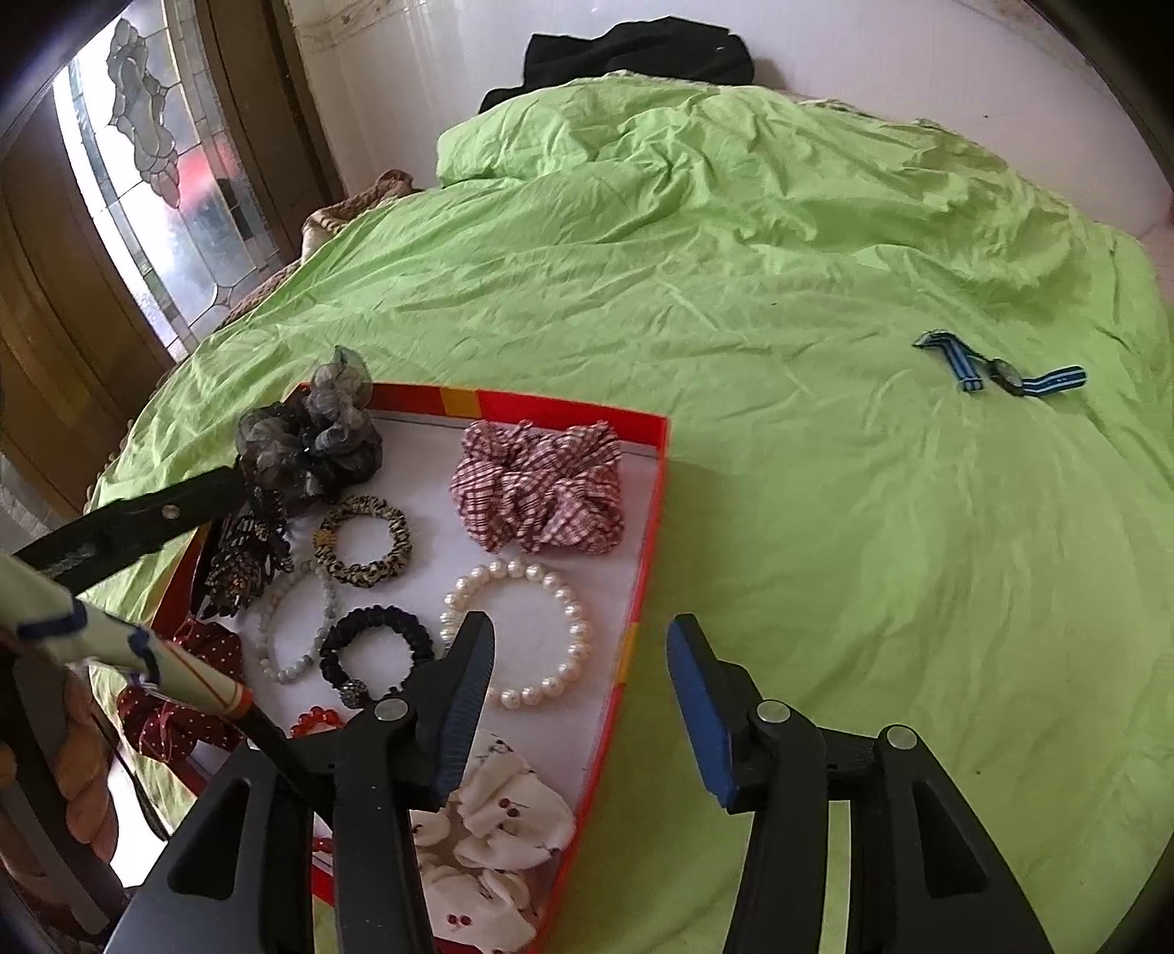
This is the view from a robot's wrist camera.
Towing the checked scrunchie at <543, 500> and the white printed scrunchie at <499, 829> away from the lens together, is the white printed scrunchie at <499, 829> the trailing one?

Yes.

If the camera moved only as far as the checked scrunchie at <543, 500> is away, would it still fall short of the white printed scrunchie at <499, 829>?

No.

